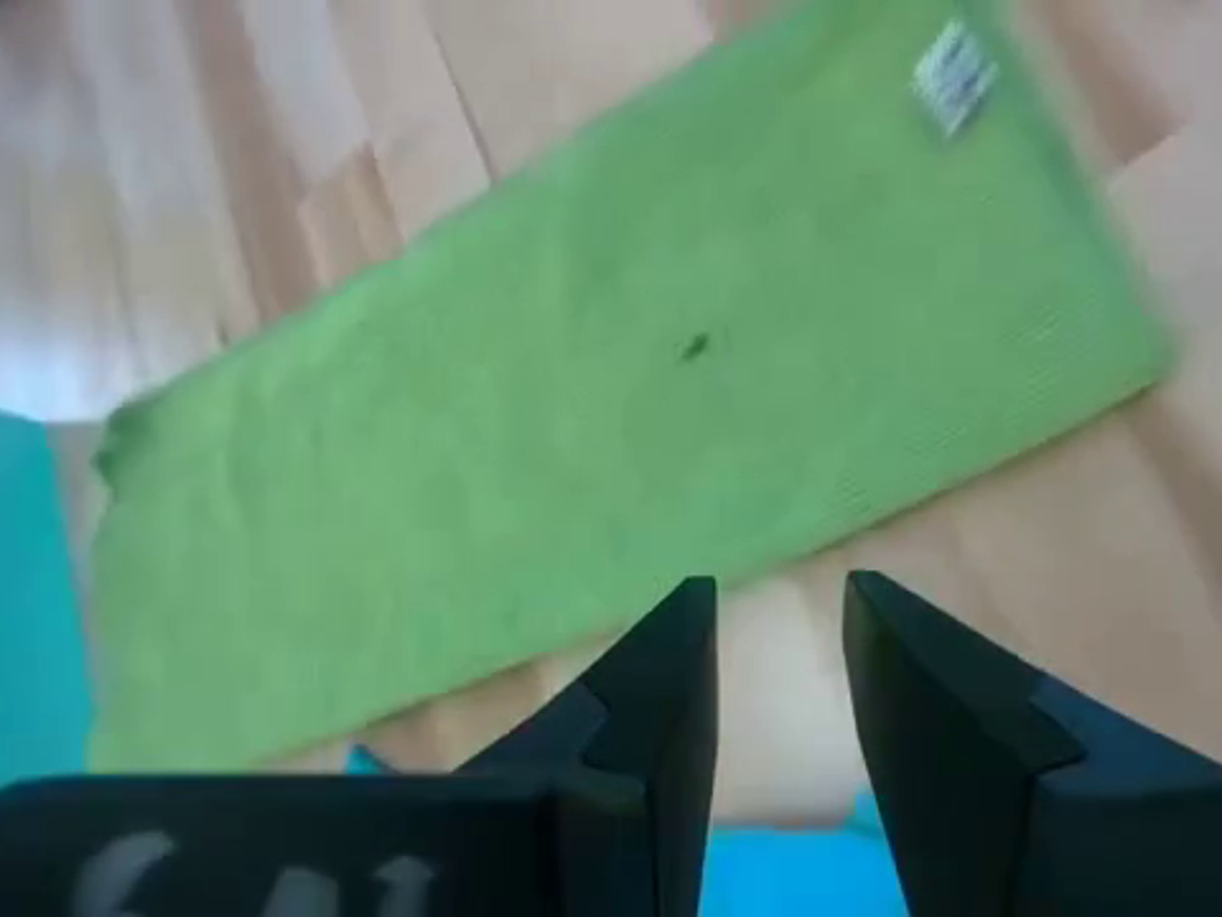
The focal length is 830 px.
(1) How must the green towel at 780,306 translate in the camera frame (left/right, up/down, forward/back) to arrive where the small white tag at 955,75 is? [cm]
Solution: 4.6 centimeters right, 6.1 centimeters up, 1.4 centimeters back
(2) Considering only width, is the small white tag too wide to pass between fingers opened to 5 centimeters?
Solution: no
